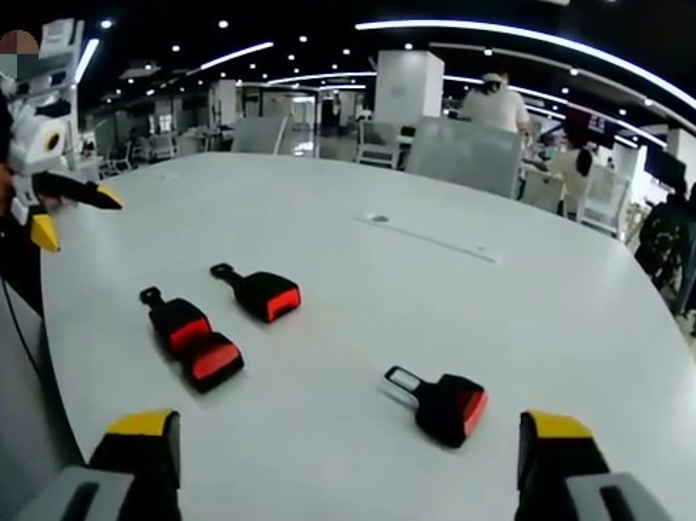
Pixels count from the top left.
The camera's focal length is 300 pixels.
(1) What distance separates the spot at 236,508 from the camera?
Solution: Roughly 13.1 centimetres.
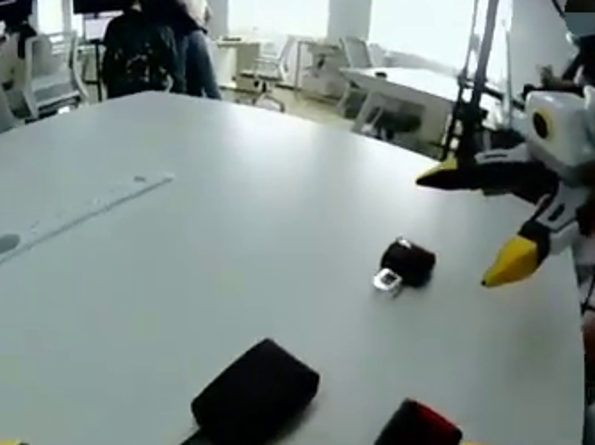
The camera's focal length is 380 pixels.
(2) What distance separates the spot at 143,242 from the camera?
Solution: Roughly 37.5 centimetres.
